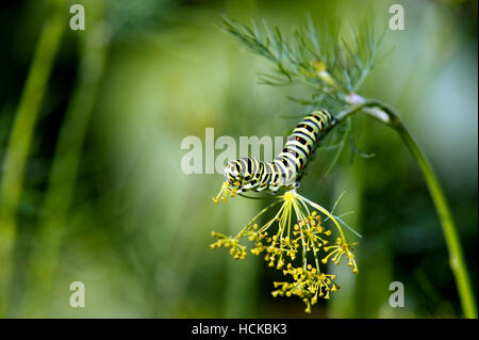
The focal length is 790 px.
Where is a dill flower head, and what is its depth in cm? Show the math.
Pixel: (293, 245)
Opposite edges: (214, 199), (357, 272)
Size in the image = √((357 - 214)² + (272 - 199)²) = 161 px
Physical size ≈ 4.6 cm
Distance = focal length · physical size / size in the image = 790 · 4.6 / 161 = 22.6 cm
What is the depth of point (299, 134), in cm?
22.2
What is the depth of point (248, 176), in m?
0.21
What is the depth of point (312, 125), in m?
0.23
